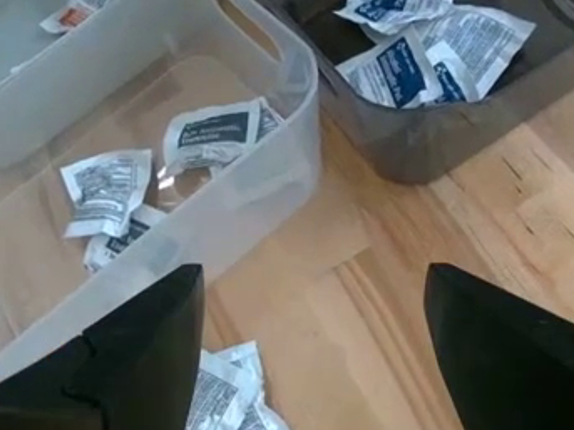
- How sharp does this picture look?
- Somewhat soft and blurry
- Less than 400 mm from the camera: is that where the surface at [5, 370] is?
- yes
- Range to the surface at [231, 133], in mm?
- approximately 275 mm
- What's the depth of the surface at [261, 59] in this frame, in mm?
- approximately 249 mm
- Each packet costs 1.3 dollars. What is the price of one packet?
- 1.3 dollars
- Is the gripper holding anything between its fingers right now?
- No, nothing
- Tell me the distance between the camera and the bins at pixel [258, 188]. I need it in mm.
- approximately 224 mm
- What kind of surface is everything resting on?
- Everything is resting on a light brown wooden surface.
